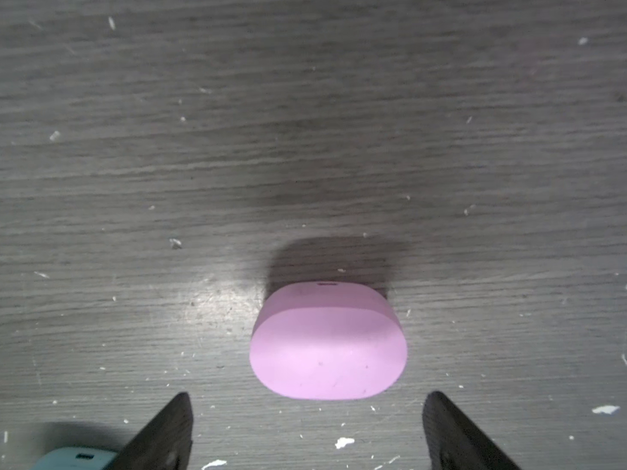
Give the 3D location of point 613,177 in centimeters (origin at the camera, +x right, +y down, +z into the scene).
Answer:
(11.4, -2.0, 11.0)

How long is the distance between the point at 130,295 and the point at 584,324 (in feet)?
0.68

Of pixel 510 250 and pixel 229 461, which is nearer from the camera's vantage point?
pixel 510 250

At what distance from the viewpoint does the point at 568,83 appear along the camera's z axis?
0.10 m

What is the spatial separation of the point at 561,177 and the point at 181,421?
0.502 ft

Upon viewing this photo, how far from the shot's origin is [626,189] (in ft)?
0.36

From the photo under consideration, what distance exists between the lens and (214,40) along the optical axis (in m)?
0.10

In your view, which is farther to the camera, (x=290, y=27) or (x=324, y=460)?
(x=324, y=460)

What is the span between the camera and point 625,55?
97 mm

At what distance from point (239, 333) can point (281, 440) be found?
6.9 centimetres

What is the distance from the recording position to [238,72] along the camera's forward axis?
0.10 metres

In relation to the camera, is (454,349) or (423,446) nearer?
(454,349)

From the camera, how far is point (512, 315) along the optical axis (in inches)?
5.10

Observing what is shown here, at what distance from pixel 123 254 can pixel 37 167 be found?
0.04 meters

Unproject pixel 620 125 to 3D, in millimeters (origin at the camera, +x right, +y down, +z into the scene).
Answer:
(110, -36, 104)

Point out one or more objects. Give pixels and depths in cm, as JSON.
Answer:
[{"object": "closed pink case", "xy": [328, 343], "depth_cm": 10.3}]

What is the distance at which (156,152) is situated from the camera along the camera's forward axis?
0.11 meters

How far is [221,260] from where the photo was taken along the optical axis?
0.12m
